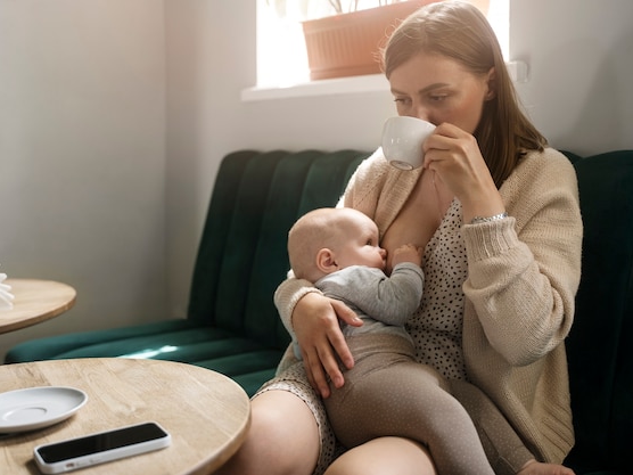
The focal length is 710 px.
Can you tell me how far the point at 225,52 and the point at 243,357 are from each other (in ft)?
4.29

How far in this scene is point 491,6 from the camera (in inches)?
80.9

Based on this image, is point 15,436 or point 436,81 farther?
point 436,81

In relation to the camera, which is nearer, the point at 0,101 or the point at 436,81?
the point at 436,81

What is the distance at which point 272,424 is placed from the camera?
113 cm

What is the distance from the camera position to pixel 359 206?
5.35 feet

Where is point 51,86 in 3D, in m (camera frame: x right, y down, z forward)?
(-1.06, -0.61, 2.85)

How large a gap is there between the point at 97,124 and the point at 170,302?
885mm

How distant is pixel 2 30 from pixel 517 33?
1965 millimetres

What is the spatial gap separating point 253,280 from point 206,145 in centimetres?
89

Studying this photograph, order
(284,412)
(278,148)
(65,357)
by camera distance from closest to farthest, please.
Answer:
1. (284,412)
2. (65,357)
3. (278,148)

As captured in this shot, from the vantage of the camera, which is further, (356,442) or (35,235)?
(35,235)

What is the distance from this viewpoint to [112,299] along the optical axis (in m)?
3.14

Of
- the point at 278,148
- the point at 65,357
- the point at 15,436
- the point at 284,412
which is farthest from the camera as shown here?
the point at 278,148

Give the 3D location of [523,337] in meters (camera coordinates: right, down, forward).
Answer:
(0.35, 0.17, 1.19)

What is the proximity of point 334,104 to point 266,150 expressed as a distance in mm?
437

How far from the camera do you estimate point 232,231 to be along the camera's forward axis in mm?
2540

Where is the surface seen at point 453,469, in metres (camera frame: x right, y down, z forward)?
(0.21, 0.36, 1.10)

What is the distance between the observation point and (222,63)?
2.87 m

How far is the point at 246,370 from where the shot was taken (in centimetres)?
204

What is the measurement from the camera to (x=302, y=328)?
133cm

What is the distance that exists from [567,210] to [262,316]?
1.23 m

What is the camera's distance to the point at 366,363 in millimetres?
1238
